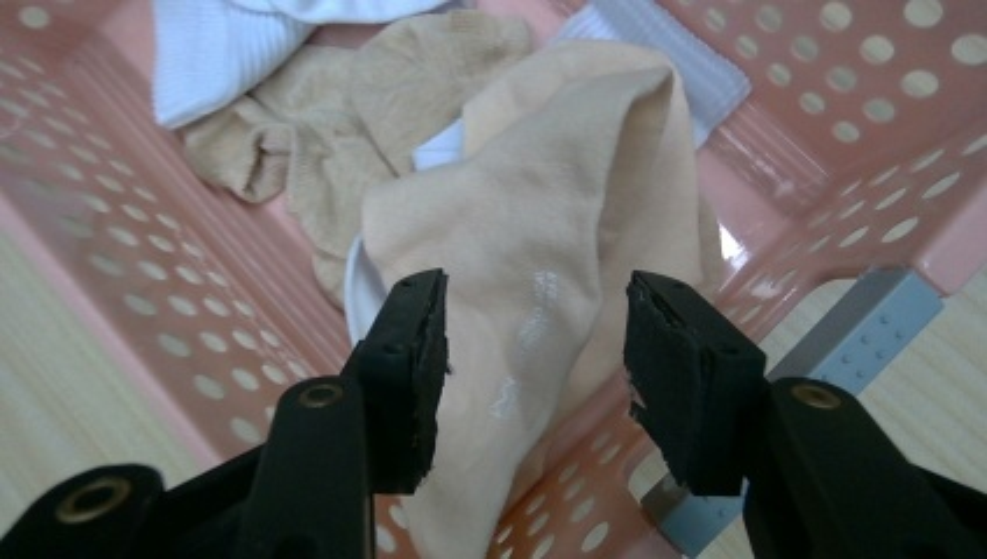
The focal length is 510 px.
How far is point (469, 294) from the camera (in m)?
0.153
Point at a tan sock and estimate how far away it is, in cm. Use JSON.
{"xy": [564, 208], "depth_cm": 13.7}
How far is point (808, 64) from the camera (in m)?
0.163
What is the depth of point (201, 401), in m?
0.123
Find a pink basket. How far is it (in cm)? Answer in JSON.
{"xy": [843, 161], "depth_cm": 18.0}
